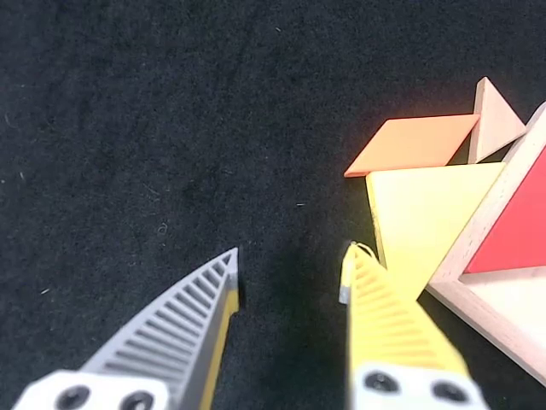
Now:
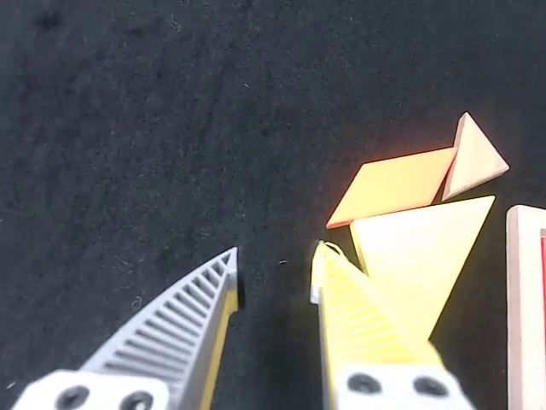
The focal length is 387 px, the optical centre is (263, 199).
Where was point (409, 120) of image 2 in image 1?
[434, 81]
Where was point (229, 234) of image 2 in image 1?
[251, 174]
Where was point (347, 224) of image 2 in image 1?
[364, 175]
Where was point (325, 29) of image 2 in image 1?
out of view
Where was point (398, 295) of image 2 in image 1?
[404, 243]
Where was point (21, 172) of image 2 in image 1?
[54, 95]
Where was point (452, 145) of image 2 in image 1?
[473, 111]
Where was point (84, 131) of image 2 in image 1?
[115, 61]
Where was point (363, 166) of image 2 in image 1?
[387, 122]
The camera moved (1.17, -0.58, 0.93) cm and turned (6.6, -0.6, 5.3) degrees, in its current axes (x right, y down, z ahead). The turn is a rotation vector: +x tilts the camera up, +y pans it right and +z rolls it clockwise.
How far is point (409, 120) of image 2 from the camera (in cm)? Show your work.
In image 1: (434, 81)
Lens distortion: small
With the camera's turn undone = (434, 81) rotated by (-6.6, 0.6, -5.3) degrees = (424, 113)
Parallax in x = 424 - 409 = 15 px
Pixels from centre = 424 - 263 = 161 px
Depth = (focal length · move right - pixels from centre · move ahead) / parallax = (387 · 1.17 - 161 · 0.93) / 15 = (452.79 - 149.73) / 15 = 303.06 / 15 = 20.2 cm
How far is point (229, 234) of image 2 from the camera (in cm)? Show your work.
In image 1: (251, 174)
Lens distortion: small
With the camera's turn undone = (251, 174) rotated by (-6.6, 0.6, -5.3) degrees = (255, 220)
Parallax in x = 255 - 229 = 26 px
Pixels from centre = 255 - 263 = -8 px
Depth = (focal length · move right - pixels from centre · move ahead) / parallax = (387 · 1.17 - (-8) · 0.93) / 26 = (452.79 - (-7.44)) / 26 = 460.23 / 26 = 17.7 cm
